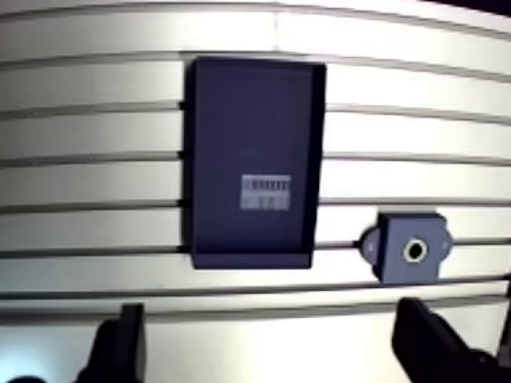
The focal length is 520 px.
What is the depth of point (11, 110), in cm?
48.8
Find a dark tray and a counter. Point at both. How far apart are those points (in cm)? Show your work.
Dark tray: pixel (253, 157), depth ≈ 50.9 cm
Counter: pixel (16, 171), depth ≈ 51.0 cm
Difference in the image plane ≈ 24.1 cm
Depth difference = 51.0 - 50.9 = 0.1 cm
Straight-line distance = sqrt(difference in the image plane^2 + depth difference^2) = sqrt(24.1^2 + 0.1^2) = 24.1 cm
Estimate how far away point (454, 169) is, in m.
0.526
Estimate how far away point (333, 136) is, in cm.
50.9
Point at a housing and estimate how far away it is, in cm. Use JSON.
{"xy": [410, 248], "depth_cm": 54.0}
